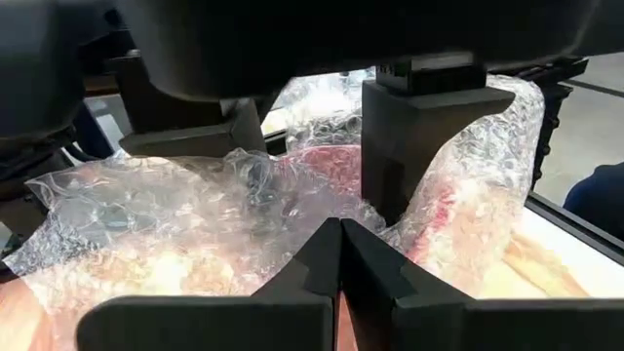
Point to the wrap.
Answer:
(292, 205)

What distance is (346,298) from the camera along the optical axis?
0.311ft

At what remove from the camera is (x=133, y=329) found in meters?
0.035

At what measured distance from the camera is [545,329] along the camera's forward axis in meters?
0.035

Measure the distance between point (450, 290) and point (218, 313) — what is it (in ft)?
0.151

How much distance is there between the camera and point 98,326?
0.035 meters

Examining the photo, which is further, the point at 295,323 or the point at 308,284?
the point at 308,284

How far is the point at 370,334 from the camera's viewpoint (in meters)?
0.072

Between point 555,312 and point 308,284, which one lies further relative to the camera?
point 308,284

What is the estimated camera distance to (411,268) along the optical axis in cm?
7.0

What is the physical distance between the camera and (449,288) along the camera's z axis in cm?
6.1

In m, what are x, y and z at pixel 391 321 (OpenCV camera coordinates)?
(0.014, 0.027, 0.058)

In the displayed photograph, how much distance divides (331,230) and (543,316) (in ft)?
0.206

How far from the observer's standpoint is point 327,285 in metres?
0.062

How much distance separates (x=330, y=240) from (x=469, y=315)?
0.052 metres

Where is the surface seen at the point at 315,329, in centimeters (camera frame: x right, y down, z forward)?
(0.0, 1.7, 3.5)
